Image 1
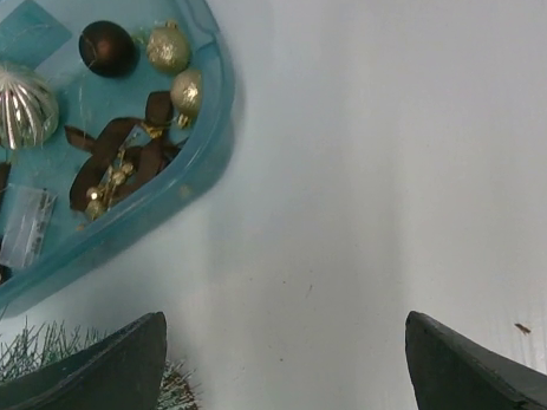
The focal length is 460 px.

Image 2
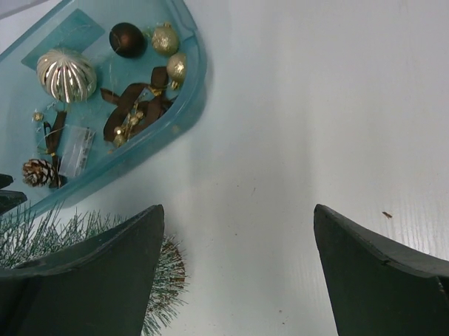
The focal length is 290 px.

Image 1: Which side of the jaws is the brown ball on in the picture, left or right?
left
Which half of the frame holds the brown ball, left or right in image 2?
left
